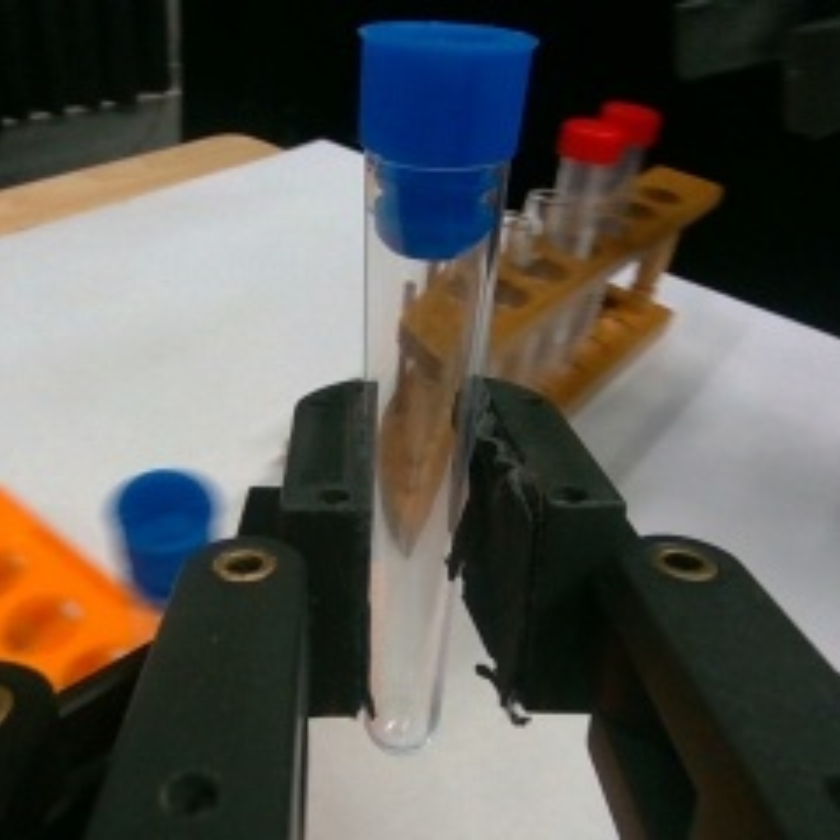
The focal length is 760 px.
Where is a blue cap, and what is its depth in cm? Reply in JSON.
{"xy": [162, 505], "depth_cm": 11.7}
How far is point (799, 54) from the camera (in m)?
0.17
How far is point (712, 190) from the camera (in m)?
0.38
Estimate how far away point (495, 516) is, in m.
0.09
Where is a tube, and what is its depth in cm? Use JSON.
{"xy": [442, 68], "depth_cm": 5.6}
